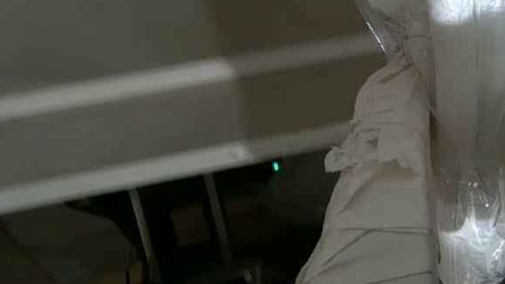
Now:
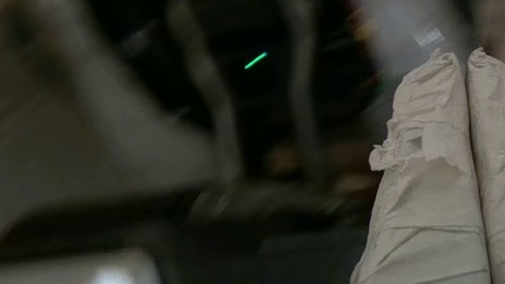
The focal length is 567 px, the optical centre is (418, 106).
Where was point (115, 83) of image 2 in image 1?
hidden
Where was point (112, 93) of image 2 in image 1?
hidden
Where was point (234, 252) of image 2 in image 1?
out of view
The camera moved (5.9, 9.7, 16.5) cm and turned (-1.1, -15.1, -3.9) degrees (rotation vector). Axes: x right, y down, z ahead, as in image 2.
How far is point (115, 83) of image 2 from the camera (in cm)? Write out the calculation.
Same point in image 1: hidden, so can't triangulate
Depth by eye ~ 75.1 cm
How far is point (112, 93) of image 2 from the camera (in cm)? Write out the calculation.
Same point in image 1: hidden, so can't triangulate
Depth by eye ~ 76.1 cm
